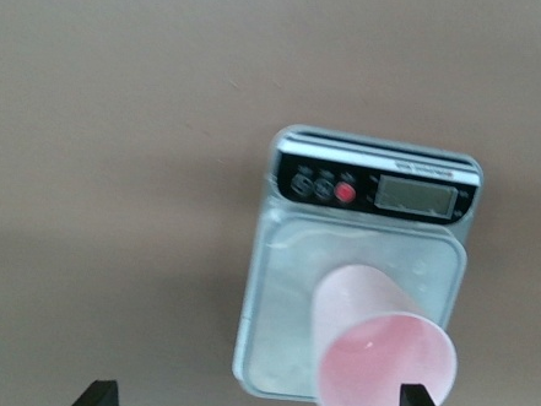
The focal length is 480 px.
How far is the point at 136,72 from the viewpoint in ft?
1.01

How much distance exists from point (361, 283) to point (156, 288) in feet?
0.52

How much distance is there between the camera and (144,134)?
0.32m

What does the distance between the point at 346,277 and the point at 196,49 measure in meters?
0.18

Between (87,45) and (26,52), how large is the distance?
3.8 cm

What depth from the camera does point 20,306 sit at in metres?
0.36

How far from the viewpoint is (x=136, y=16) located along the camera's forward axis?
11.77 inches

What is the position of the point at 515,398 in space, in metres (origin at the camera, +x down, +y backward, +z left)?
(0.175, -0.411, -0.220)

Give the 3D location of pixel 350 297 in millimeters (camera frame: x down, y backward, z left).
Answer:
(56, -278, -47)

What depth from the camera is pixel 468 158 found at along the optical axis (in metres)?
0.32

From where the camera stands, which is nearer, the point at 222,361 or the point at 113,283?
the point at 113,283

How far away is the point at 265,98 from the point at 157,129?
7.5cm

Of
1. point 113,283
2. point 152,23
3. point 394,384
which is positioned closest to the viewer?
point 394,384

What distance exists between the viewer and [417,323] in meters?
0.26

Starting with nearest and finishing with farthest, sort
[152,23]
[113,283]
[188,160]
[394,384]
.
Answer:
[394,384]
[152,23]
[188,160]
[113,283]

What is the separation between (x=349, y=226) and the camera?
31.5 centimetres

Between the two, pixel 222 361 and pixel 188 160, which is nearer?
pixel 188 160

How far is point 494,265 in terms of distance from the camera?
367 mm

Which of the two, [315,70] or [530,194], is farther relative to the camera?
[530,194]

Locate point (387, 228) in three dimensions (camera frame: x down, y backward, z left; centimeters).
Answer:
(1.7, -31.8, -7.9)

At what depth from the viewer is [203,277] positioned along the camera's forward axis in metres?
0.36

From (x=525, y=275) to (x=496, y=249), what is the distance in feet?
0.12

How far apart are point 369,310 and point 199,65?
186 mm
